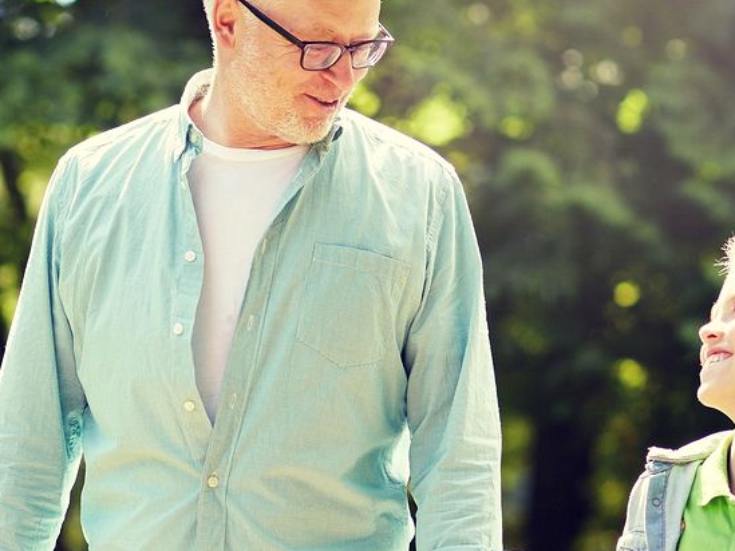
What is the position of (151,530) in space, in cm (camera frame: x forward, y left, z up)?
(388, 34, -41)

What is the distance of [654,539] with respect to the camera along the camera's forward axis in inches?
155

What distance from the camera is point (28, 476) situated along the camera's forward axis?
4.02m

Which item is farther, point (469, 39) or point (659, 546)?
point (469, 39)

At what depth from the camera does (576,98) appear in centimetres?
1689

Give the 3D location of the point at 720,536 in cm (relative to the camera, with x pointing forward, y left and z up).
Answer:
(388, -57, -42)

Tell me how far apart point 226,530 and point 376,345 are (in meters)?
0.38

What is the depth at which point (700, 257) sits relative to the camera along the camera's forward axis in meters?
16.2

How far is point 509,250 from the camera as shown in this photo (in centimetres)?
1621

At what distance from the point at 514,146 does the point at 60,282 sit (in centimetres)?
1256

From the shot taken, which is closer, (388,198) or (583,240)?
(388,198)

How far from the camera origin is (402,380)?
396cm

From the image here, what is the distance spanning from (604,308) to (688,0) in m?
2.27

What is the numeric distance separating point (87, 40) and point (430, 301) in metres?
11.9

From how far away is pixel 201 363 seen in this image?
389 cm

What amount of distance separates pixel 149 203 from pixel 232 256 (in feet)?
0.54

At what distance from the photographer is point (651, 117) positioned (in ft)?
53.8

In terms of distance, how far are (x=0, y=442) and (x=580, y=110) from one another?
12858 millimetres

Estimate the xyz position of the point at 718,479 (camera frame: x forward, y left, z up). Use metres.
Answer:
(3.95, -0.57, -0.33)

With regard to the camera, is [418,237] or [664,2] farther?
[664,2]

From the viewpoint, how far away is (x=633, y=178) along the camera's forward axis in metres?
16.5
